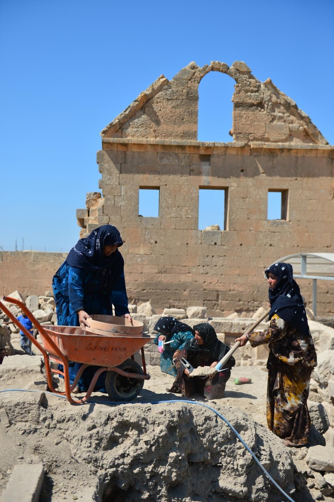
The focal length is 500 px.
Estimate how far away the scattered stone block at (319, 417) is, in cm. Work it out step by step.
Opposite edges: (313, 401), (322, 434)
Actual size ≈ 34.7 cm
Apparent size = √((322 - 313)² + (434 - 401)²) = 34 px
Depth = focal length × actual size / apparent size = 500 × 34.7 / 34 = 510.3 cm
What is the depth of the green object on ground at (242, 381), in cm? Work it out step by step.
Opposite edges: (233, 382), (251, 379)
Actual size ≈ 25.3 cm
Apparent size = √((251 - 233)² + (382 - 379)²) = 18 px
Depth = focal length × actual size / apparent size = 500 × 25.3 / 18 = 702.8 cm
